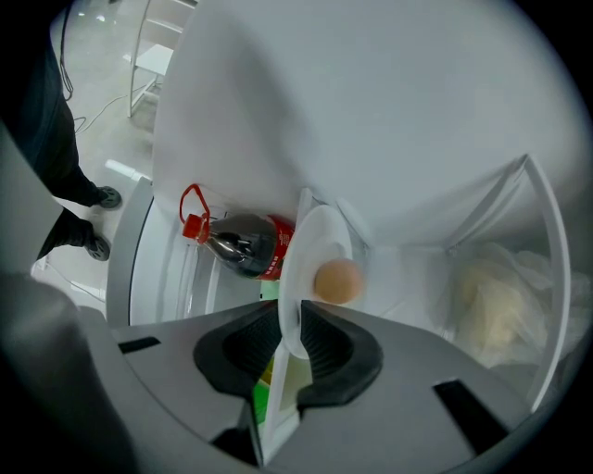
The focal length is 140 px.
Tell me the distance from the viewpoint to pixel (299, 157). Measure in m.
0.098 metres

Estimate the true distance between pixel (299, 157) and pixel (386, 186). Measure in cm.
8.1 centimetres

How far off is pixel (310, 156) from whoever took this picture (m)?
0.096 metres

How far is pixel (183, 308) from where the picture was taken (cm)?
26.6 centimetres

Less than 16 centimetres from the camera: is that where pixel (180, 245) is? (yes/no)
no

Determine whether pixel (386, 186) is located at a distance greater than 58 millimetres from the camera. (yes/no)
yes

